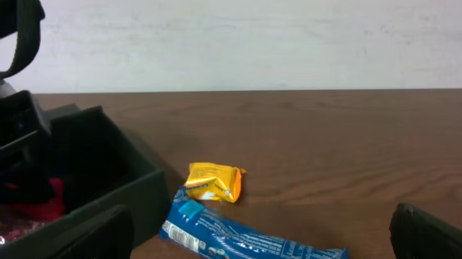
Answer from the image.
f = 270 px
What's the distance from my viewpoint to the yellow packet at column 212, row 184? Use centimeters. 30.8cm
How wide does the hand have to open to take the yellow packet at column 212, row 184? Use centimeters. 4.1cm
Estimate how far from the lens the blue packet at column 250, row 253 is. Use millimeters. 222mm
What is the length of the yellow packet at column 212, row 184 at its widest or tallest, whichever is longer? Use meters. 0.062m
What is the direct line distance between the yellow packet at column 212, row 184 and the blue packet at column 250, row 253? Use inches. 4.2in
